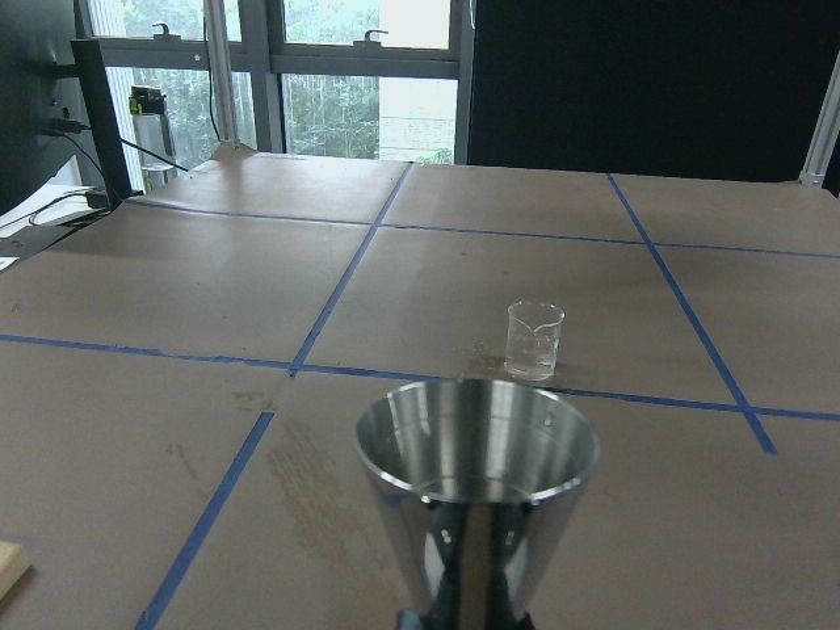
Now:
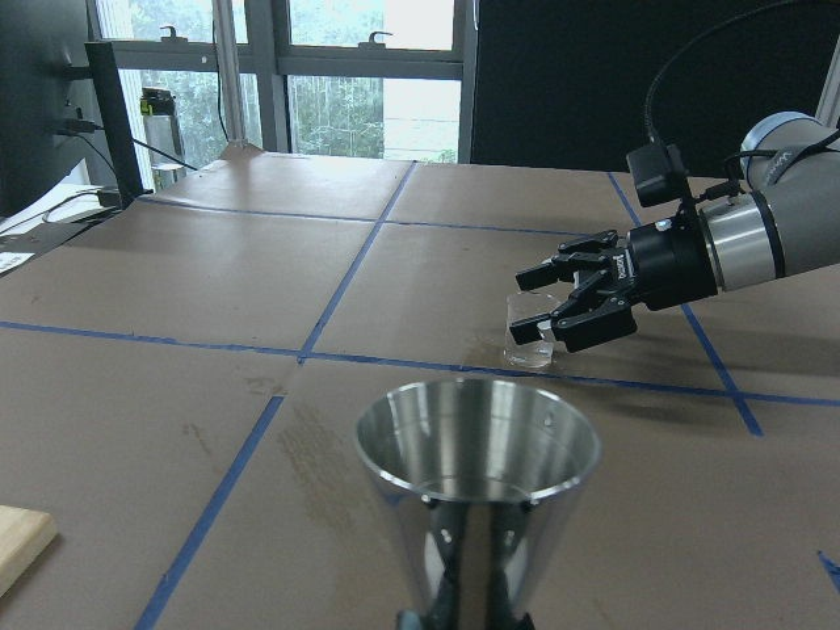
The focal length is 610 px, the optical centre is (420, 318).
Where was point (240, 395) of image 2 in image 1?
[228, 411]
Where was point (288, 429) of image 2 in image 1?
[278, 449]
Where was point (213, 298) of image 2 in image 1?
[201, 306]
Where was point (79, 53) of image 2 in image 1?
[65, 50]
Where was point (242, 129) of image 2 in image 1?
[234, 129]
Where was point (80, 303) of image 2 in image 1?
[63, 312]
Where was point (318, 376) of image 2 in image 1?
[310, 390]
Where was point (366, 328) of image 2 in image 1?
[361, 338]
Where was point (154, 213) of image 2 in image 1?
[142, 215]
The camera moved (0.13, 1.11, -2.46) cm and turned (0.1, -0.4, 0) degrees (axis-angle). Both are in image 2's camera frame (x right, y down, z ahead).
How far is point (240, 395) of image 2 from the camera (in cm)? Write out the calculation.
Match in image 1: (228, 411)
Lens distortion: small
Without the rotation = (228, 411) rotated by (-0.1, 0.4, 0) degrees = (233, 412)
Disparity in y = 412 - 395 = 17 px
Pixels from centre = 412 - 318 = 94 px
Depth = (focal length * move down - pixels from centre * move ahead) / disparity = (610 * 1.11 - 94 * (-2.46)) / 17 = (677.1 - (-231.24)) / 17 = 908.34 / 17 = 53.4 cm
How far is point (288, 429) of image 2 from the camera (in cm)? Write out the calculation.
Match in image 1: (278, 449)
Lens distortion: small
Without the rotation = (278, 449) rotated by (-0.1, 0.4, 0) degrees = (282, 450)
Disparity in y = 450 - 429 = 21 px
Pixels from centre = 450 - 318 = 132 px
Depth = (focal length * move down - pixels from centre * move ahead) / disparity = (610 * 1.11 - 132 * (-2.46)) / 21 = (677.1 - (-324.72)) / 21 = 1001.82 / 21 = 47.7 cm
